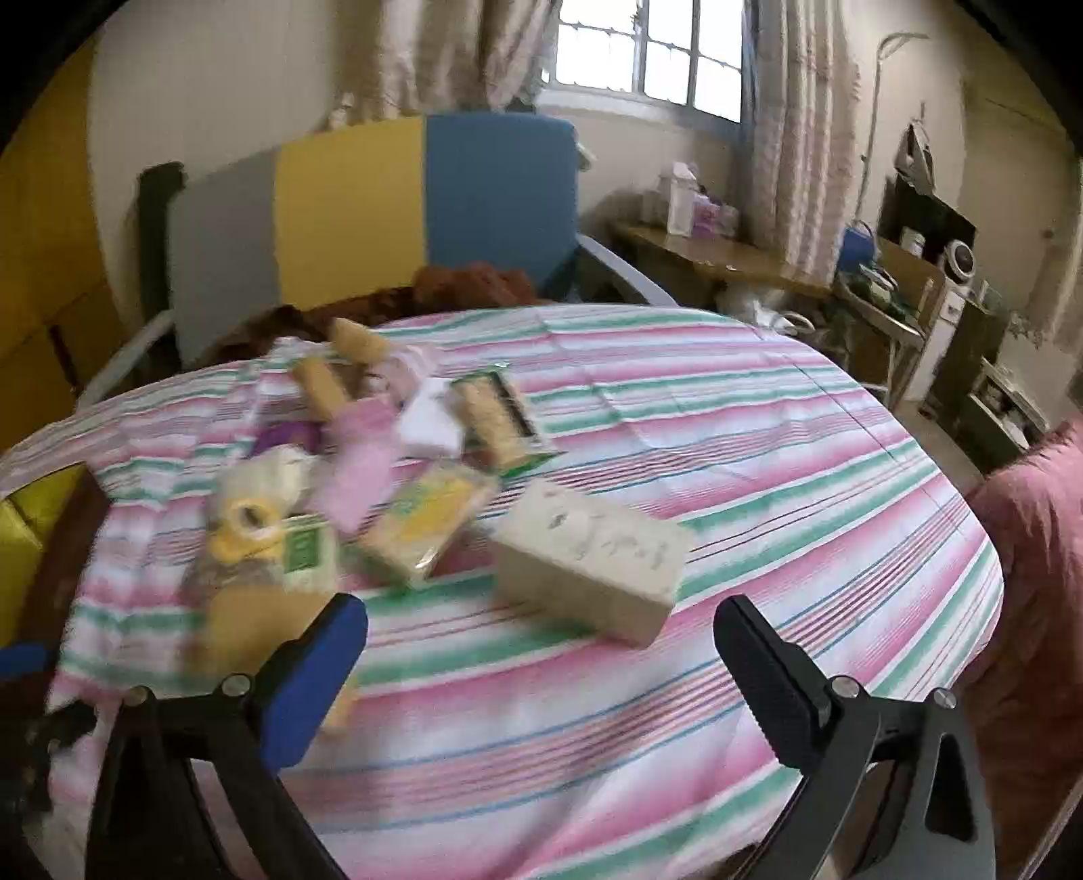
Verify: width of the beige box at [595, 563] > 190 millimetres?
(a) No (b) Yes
a
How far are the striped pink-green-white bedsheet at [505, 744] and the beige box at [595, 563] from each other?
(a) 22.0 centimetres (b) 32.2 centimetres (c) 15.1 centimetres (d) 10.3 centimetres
d
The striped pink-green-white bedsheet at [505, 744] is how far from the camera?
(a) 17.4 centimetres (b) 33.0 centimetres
a
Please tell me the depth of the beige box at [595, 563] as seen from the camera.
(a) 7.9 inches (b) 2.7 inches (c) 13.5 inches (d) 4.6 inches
a
